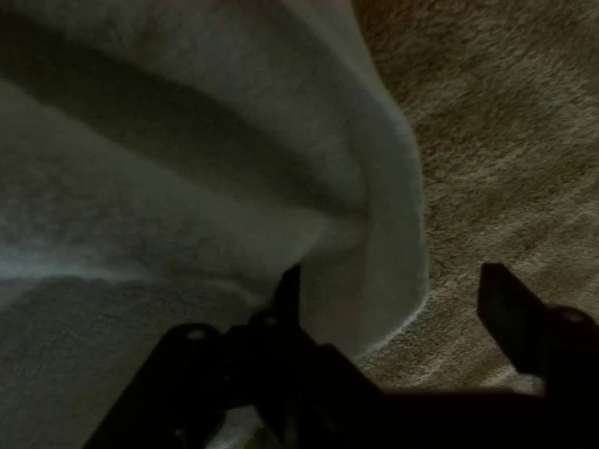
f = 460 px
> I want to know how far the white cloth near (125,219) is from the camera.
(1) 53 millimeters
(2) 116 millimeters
(2) 116 millimeters
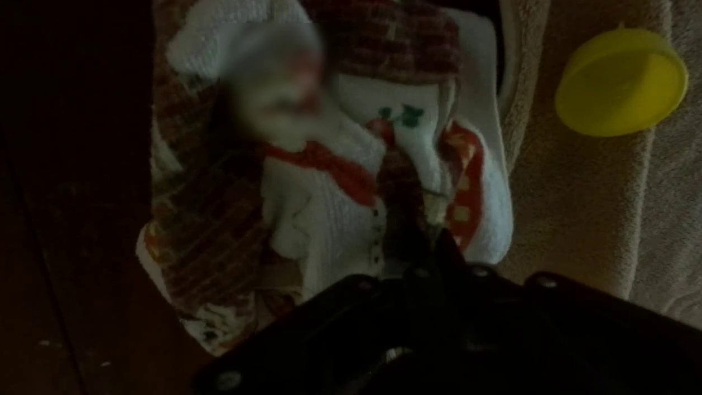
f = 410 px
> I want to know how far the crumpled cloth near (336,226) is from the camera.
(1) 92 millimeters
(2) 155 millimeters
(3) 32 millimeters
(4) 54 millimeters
(2) 155 millimeters
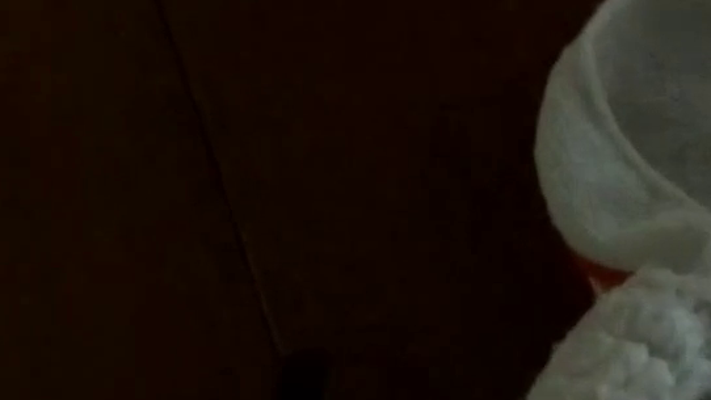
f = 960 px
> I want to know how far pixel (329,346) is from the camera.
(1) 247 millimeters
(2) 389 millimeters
(1) 247 millimeters
